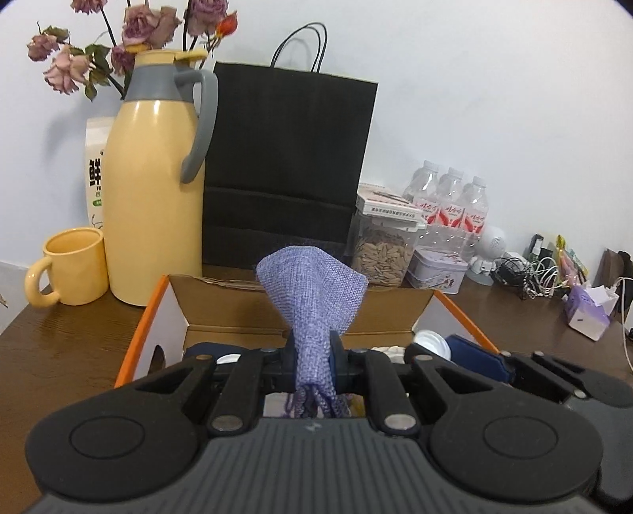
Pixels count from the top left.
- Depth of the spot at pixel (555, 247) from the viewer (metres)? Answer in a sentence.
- The depth of the spot at pixel (555, 247) is 0.637 m.
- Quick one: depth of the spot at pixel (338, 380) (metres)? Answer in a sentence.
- The z-distance from the camera to the spot at pixel (338, 380) is 0.095 m.
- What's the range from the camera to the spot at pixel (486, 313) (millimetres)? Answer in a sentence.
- The estimated depth of the spot at pixel (486, 313) from the camera is 475 mm.
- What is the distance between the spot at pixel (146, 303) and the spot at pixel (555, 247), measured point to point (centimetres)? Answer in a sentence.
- The vector from the spot at pixel (146, 303) to the spot at pixel (555, 247) has a length of 96.1 cm.
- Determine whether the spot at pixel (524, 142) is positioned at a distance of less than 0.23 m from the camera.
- No
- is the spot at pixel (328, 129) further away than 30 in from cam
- No
